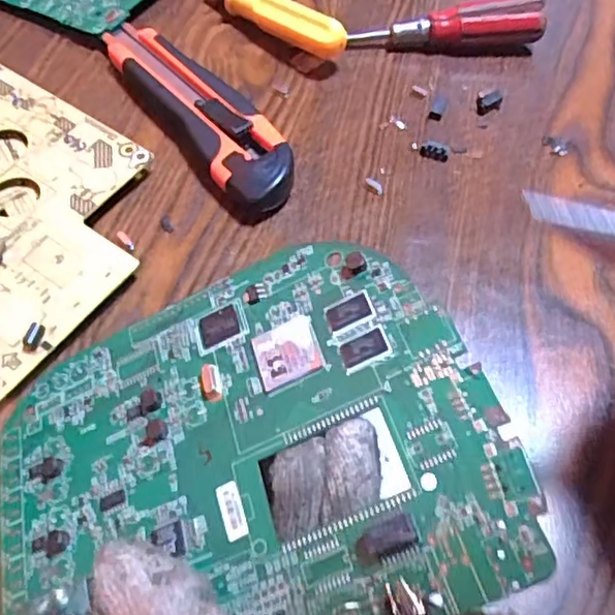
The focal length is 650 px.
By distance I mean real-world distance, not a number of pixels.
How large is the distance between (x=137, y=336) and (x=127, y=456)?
41 mm

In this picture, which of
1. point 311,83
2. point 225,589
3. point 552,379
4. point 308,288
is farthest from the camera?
point 311,83

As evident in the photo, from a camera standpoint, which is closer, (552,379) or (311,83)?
(552,379)

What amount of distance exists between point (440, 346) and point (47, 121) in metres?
0.237

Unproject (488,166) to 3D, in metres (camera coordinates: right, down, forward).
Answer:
(0.090, -0.070, 0.325)

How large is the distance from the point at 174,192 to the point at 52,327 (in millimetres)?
89

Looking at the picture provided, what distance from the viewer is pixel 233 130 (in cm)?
30.4

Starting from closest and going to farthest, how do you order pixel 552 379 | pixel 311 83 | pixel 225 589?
pixel 225 589, pixel 552 379, pixel 311 83

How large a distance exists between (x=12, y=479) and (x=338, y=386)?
4.53 inches

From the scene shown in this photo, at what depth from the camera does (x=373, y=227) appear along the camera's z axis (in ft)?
0.992

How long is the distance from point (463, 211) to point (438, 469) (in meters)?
0.168

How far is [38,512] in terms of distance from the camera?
20.8 cm

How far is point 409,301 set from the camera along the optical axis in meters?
0.194

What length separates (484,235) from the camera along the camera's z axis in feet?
0.990

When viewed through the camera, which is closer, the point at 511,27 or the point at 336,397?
the point at 336,397

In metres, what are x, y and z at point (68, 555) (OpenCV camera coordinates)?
(-0.071, 0.073, 0.197)

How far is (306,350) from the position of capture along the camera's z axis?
7.78 inches

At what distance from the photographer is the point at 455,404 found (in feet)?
0.579

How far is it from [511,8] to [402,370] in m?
0.262

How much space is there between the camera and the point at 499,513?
0.161 meters

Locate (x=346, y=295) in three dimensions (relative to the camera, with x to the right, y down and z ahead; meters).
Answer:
(0.012, -0.004, 0.203)

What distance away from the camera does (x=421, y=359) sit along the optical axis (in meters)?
0.185

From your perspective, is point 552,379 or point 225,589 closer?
point 225,589
